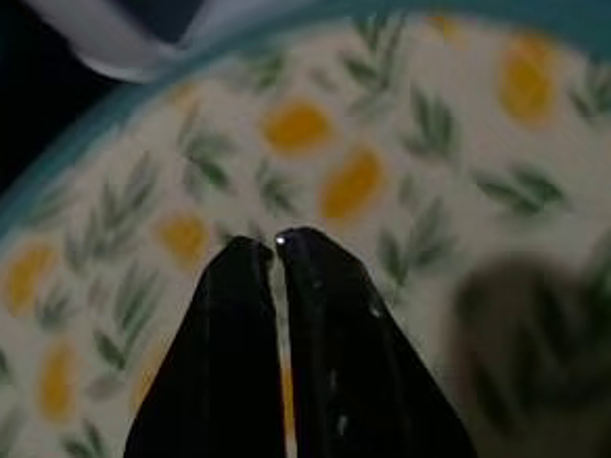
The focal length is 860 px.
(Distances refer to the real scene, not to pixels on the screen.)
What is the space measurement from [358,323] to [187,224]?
11.3cm

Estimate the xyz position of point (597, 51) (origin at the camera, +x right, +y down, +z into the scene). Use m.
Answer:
(0.049, -0.031, 0.148)

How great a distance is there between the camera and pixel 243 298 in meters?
0.088

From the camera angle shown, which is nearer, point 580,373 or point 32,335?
point 580,373

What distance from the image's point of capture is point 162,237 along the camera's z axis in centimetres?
19.4

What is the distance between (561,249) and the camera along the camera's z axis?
0.139 metres

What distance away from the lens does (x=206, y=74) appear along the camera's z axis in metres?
0.213

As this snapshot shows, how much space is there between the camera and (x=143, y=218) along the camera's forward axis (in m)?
0.200

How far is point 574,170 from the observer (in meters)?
0.143

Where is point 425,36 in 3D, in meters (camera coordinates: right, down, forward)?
(0.025, -0.040, 0.176)

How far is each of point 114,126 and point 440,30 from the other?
0.090 meters

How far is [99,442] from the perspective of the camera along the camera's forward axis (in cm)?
17.6

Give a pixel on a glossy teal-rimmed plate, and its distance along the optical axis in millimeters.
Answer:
(526, 172), 149 millimeters

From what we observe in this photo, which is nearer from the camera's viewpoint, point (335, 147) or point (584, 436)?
point (584, 436)

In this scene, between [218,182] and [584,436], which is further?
[218,182]

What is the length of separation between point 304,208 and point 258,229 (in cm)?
1.1

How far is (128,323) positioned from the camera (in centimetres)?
18.8

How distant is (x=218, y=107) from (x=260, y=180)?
2.8 cm
